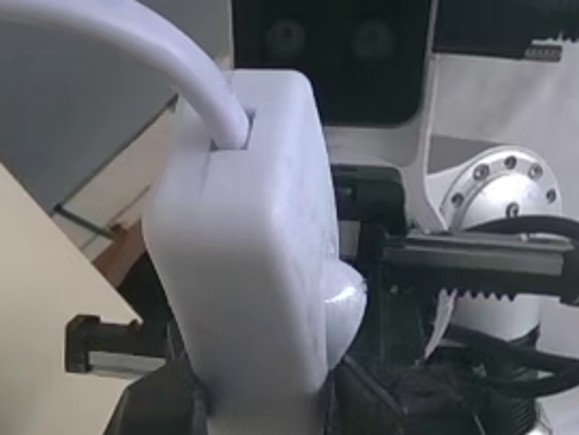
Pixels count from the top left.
Query: What is the depth value of the switch at 256,273? No need to be exact. Don't use digits.
Result: Eight centimetres.
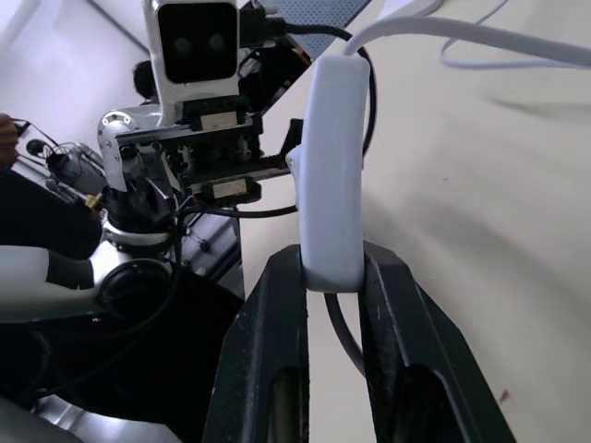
Query: What is the depth value of the switch at 330,166? No need to be exact. Don't use digits.
Result: Eight centimetres.
